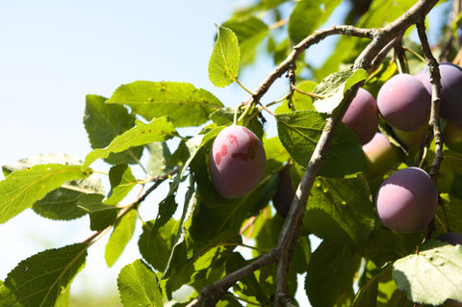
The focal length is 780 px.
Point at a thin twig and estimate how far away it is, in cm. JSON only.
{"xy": [433, 108], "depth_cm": 49.2}
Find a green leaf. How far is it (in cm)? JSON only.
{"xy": [167, 101], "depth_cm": 52.7}
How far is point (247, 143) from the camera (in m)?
0.45
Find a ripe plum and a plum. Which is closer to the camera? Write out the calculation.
Ripe plum: pixel (404, 102), depth: about 50.0 cm
Plum: pixel (236, 162), depth: about 44.8 cm
Compare the depths: 44.8 < 50.0
Closer to the camera: plum
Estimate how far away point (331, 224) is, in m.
0.51
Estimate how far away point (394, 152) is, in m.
0.55
